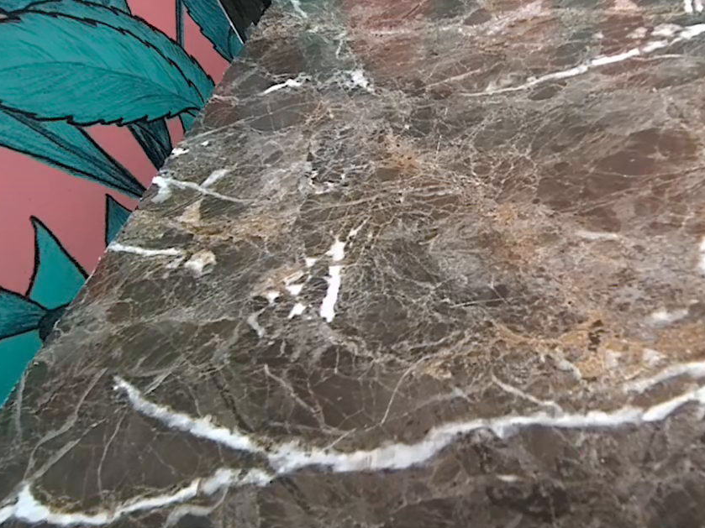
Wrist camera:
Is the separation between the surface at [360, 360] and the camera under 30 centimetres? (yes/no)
Yes
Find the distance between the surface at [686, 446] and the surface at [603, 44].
The vector from the surface at [686, 446] to the surface at [603, 44] has a length of 20 centimetres.
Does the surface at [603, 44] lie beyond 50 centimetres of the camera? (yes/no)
No
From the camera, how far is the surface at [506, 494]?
The surface at [506, 494] lies at roughly 17 centimetres from the camera.
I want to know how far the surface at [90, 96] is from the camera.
The camera sees the surface at [90, 96] at a depth of 38 centimetres.
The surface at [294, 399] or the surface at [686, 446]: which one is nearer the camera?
Of the surface at [294, 399] and the surface at [686, 446], the lower depth value goes to the surface at [686, 446].
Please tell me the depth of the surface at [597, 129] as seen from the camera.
The estimated depth of the surface at [597, 129] from the camera is 24 centimetres.
